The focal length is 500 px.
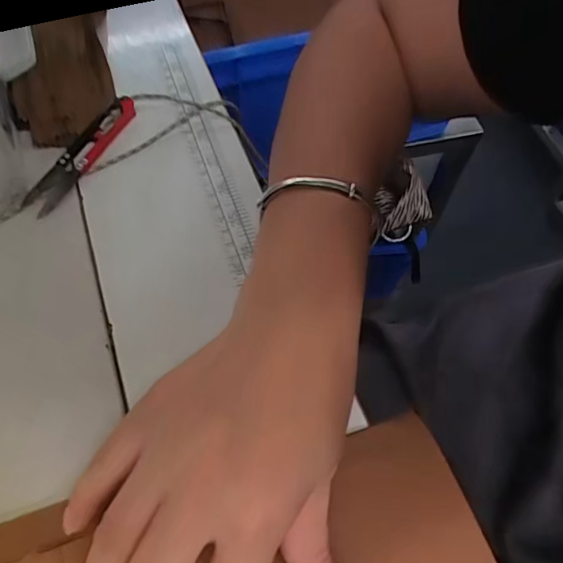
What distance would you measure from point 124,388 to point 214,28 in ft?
1.312

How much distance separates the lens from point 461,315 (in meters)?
0.433

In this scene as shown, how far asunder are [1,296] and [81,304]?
0.044m

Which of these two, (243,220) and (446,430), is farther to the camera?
(446,430)

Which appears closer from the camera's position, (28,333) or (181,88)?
(28,333)

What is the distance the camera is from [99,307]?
0.279 meters

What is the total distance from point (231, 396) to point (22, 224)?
0.195 m

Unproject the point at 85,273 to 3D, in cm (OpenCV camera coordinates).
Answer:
(-11.4, -0.4, 28.9)

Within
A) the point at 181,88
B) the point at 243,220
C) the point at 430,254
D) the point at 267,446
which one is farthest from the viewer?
the point at 430,254

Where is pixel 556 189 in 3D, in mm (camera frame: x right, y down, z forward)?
(648, -216, 1175)

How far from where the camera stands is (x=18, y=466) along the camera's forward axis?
0.235 metres

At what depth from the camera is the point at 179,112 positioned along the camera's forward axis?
34.4cm

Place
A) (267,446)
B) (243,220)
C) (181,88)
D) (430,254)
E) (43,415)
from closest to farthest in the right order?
1. (267,446)
2. (43,415)
3. (243,220)
4. (181,88)
5. (430,254)

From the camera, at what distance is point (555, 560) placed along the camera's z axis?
1.072 feet

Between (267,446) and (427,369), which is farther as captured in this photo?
(427,369)

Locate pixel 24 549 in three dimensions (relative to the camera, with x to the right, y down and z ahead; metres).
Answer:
(-0.111, 0.116, 0.215)

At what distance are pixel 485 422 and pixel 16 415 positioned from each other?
12.44 inches

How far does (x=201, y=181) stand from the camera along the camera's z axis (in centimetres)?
32.3

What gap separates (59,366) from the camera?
263mm

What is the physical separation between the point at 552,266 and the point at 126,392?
1.283ft

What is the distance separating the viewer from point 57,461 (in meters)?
0.237

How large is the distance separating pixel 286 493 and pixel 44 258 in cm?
20.4

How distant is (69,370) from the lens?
10.29 inches
